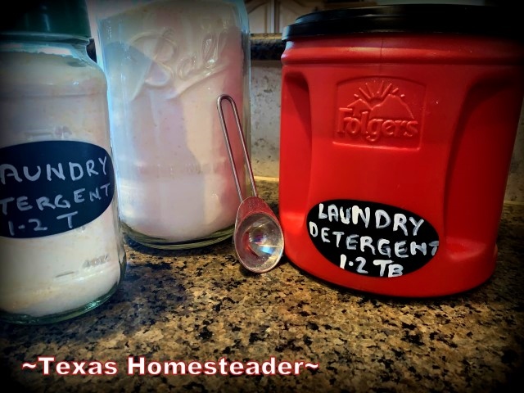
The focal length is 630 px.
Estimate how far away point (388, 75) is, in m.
0.40
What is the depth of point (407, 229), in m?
0.42
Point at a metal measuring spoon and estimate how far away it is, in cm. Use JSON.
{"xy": [251, 214], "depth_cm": 48.2}
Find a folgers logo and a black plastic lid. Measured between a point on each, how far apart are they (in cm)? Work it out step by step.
Folgers logo: at (378, 117), depth ≈ 40.6 cm
Black plastic lid: at (409, 20), depth ≈ 38.3 cm
Difference across the image ≈ 5.7 cm
Depth difference = 40.6 - 38.3 = 2.3 cm
Distance = √(difference across the image² + depth difference²) = √(5.7² + 2.3²) = 6.1 cm
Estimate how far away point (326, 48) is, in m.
0.41
